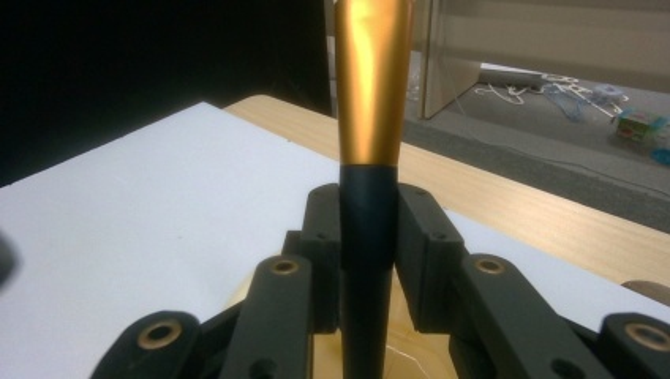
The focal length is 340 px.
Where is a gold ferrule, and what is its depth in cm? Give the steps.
Location: (373, 21)
Edges: (337, 82), (405, 82)
Size in the image = 405 - 337 = 68 px
True size: about 1.6 cm
Depth = focal length * true size / size in the image = 340 * 1.6 / 68 = 8.0 cm
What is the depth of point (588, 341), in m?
0.060
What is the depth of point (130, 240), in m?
0.297
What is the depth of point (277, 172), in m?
0.357
